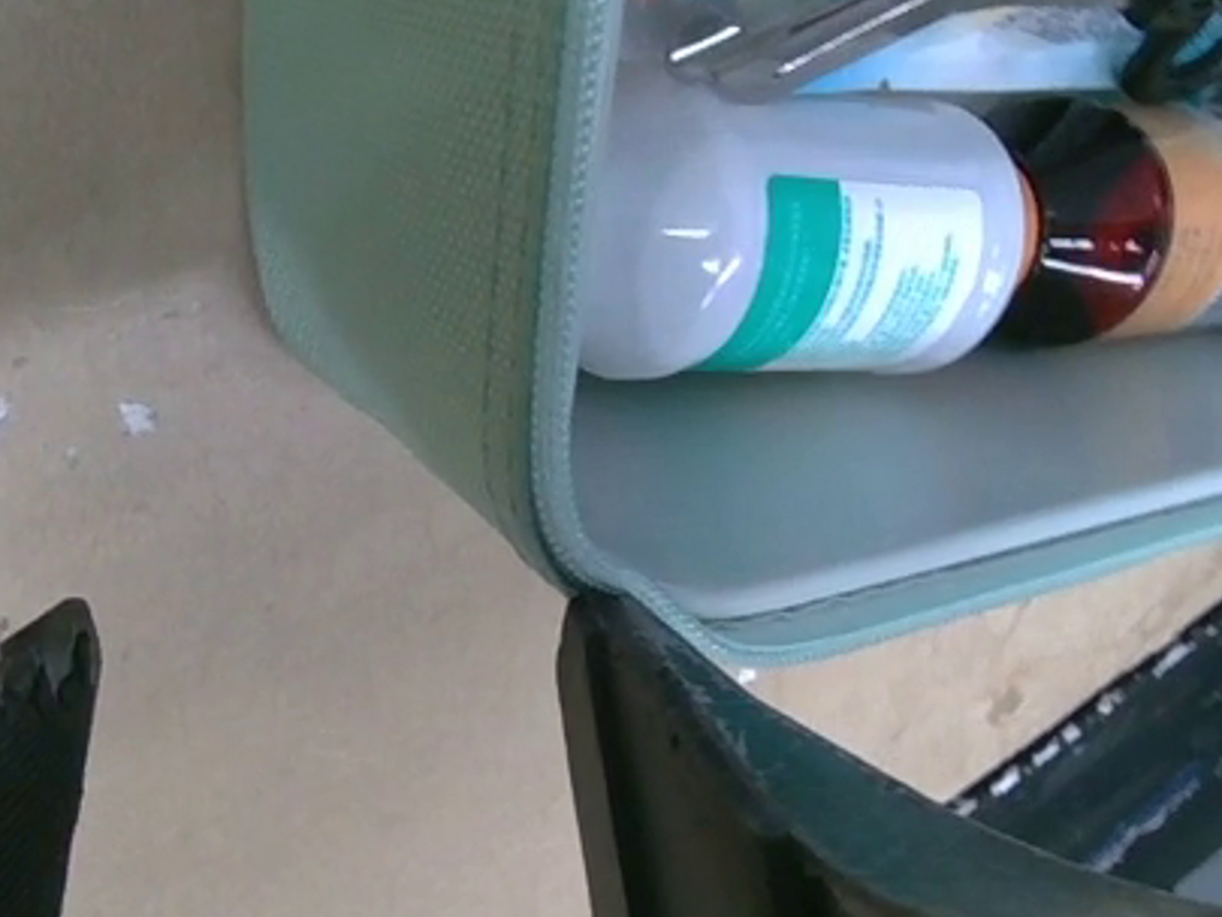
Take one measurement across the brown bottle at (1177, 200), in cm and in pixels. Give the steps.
Physical span: about 3.9 cm
Endpoints: (1176, 110), (1179, 331)
Span in the image = sqrt((1179 - 1176)^2 + (331 - 110)^2) = 221 px
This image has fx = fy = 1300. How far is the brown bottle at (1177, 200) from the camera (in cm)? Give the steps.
Distance = focal length * physical span / span in the image = 1300 * 3.9 / 221 = 22.9 cm
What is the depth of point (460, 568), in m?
0.245
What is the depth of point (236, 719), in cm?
23.4
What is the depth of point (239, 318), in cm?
20.2
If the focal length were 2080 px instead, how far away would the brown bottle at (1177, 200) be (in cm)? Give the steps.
Distance = focal length * physical span / span in the image = 2080 * 3.9 / 221 = 36.7 cm
